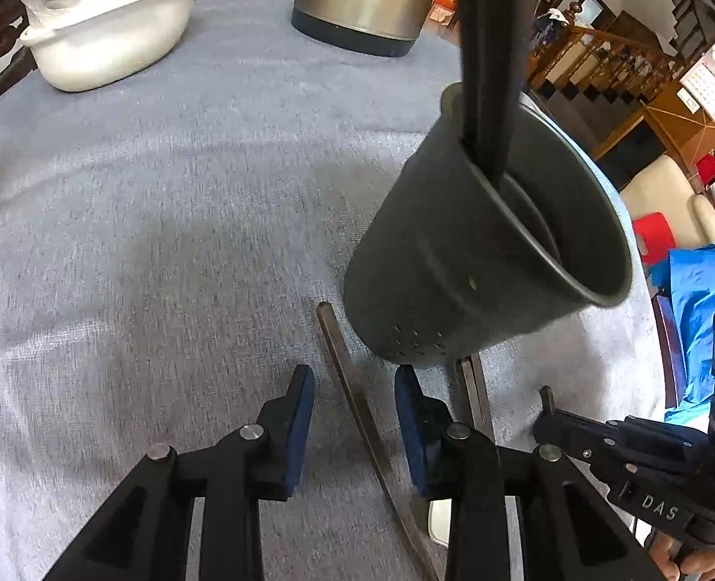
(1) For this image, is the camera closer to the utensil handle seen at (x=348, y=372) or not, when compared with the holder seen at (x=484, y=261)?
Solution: No.
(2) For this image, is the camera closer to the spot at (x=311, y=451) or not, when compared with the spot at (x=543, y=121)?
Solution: No.
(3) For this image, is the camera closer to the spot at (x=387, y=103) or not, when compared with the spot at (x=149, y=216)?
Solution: No.
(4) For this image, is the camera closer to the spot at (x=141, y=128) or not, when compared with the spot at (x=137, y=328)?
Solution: No.
